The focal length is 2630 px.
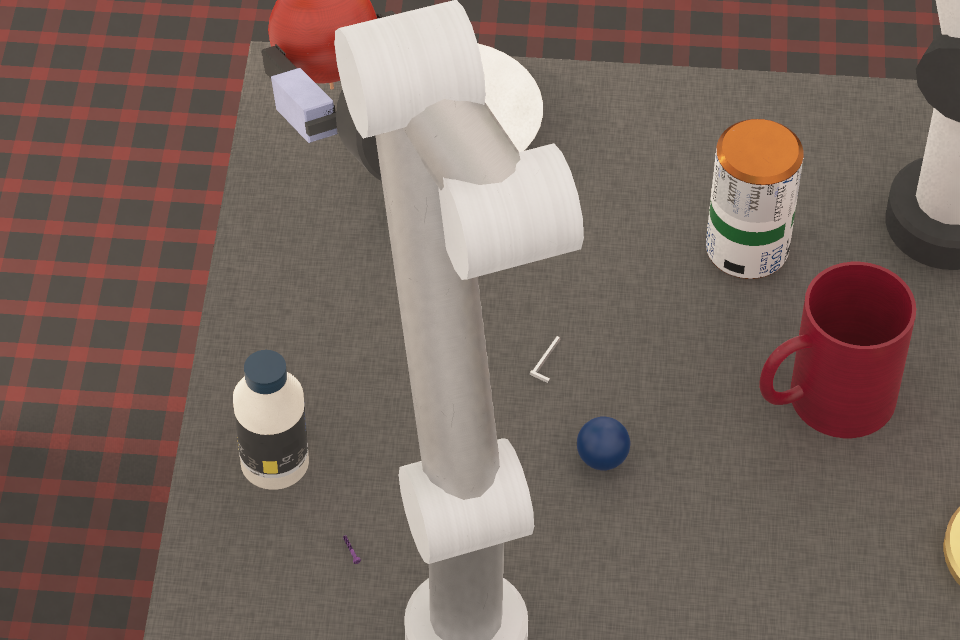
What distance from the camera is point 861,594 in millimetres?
1893

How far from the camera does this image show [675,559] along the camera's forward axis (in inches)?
75.21

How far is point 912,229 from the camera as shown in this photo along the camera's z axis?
81.02 inches

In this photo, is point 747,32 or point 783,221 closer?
point 783,221

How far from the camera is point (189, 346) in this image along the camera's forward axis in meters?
2.792

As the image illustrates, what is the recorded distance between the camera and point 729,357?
6.635 ft

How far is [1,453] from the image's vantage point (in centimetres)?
270.8

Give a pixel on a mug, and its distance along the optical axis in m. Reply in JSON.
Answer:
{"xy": [841, 371], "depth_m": 1.913}

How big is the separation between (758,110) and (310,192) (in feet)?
1.240

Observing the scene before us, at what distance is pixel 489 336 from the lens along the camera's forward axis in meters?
2.034

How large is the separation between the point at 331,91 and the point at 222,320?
0.829ft

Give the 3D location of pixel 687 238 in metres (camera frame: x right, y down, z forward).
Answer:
(0.165, -0.065, 2.094)

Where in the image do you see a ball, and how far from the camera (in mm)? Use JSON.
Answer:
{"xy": [603, 443], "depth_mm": 1929}

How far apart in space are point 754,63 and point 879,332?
1104 millimetres

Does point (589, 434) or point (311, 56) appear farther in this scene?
point (589, 434)

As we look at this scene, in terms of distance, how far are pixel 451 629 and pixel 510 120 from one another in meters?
0.517

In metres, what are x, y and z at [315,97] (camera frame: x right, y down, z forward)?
(-0.105, -0.142, 1.681)

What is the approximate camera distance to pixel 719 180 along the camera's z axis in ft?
6.563
